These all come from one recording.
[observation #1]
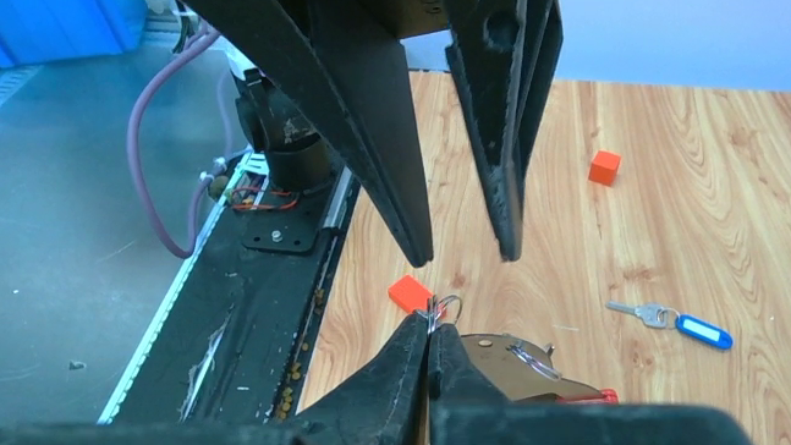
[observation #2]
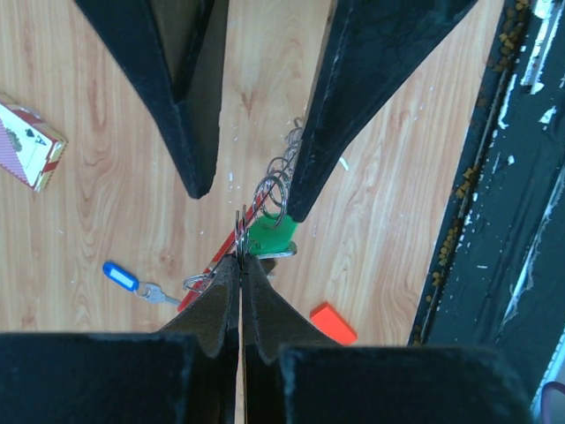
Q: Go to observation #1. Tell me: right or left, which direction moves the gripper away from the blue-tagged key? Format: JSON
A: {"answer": "left"}
